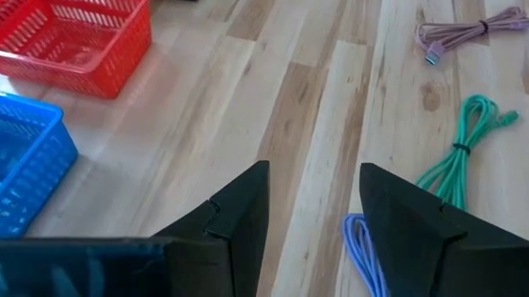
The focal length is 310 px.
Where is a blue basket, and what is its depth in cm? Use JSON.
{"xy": [28, 152], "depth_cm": 21.5}
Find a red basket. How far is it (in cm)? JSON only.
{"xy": [64, 24], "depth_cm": 35.3}
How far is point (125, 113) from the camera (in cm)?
29.9
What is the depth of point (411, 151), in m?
0.29
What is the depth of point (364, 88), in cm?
32.5
